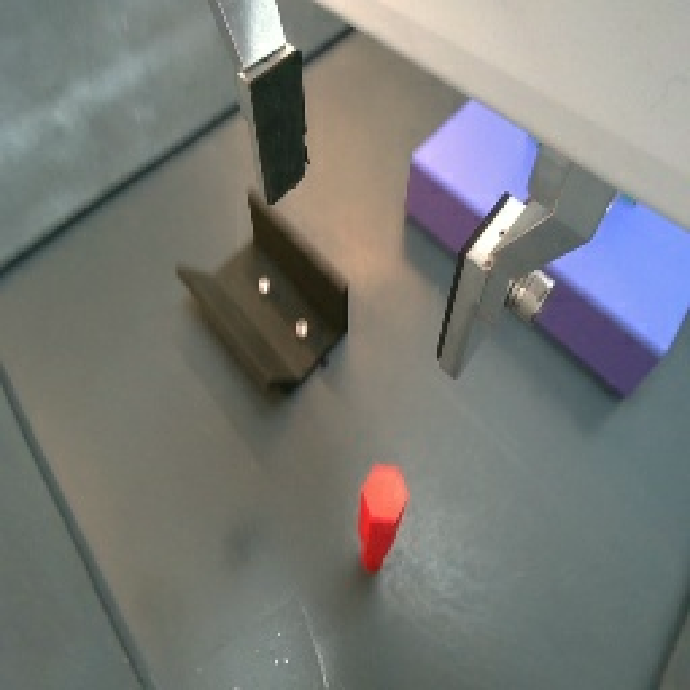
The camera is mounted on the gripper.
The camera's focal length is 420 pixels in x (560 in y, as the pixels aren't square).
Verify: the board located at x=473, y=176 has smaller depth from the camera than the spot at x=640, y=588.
No
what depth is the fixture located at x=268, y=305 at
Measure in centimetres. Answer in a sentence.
The distance between the lens and the fixture located at x=268, y=305 is 37.2 centimetres.
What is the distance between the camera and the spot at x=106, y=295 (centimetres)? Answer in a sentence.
From the lens, the spot at x=106, y=295 is about 38.6 centimetres away.
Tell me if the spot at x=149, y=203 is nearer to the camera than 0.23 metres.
No
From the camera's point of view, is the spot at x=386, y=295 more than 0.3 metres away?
Yes
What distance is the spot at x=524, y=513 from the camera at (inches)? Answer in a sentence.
In this image, the depth of the spot at x=524, y=513 is roughly 11.8 inches.
